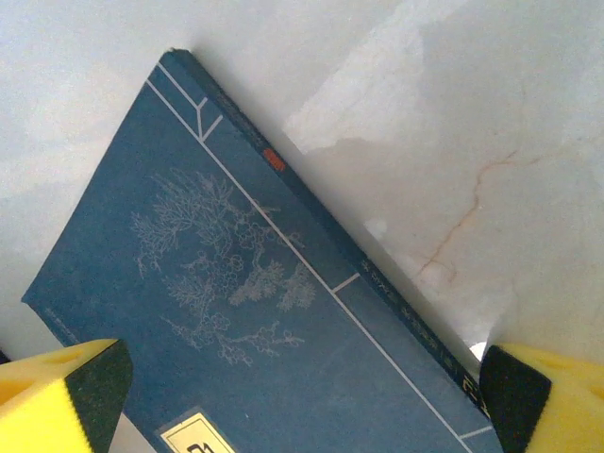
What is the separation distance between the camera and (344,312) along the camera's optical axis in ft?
0.305

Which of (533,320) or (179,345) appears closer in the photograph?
(533,320)

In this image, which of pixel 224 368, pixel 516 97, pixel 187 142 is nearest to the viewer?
pixel 516 97

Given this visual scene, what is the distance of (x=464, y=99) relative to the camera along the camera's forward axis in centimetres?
7.2

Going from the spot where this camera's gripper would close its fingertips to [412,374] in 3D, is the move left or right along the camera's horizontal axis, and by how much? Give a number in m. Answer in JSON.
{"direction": "right", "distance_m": 0.027}

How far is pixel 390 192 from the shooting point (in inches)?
3.35

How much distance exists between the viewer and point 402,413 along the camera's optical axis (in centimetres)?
9.6

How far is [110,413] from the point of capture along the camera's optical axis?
87 mm

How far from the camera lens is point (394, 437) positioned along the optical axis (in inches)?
3.94

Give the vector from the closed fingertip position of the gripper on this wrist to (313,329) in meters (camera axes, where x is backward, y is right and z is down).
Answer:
(-0.004, 0.002, -0.006)

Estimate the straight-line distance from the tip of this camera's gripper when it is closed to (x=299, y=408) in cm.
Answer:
2.6

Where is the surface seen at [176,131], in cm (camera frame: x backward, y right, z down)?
(-9.3, -3.1, -2.4)

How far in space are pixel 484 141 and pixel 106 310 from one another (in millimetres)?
130

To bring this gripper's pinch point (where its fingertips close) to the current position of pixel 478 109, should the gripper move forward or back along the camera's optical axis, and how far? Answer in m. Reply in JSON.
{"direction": "back", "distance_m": 0.022}

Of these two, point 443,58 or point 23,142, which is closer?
point 443,58

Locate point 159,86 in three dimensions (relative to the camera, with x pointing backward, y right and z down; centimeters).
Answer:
(-9.0, -3.5, -3.4)

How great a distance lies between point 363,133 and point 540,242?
0.043 metres

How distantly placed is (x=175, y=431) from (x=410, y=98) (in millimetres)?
141

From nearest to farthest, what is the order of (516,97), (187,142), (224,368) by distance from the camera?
(516,97) < (187,142) < (224,368)

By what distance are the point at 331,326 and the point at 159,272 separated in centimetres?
5.6

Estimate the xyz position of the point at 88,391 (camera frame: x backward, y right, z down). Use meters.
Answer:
(-0.078, -0.045, 0.035)

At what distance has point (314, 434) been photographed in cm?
11.1

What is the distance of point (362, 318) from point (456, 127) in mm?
49

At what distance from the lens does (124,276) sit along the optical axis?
122 millimetres

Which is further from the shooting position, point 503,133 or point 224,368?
point 224,368

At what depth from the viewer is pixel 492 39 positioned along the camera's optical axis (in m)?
0.067

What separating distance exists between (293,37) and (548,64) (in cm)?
5.0
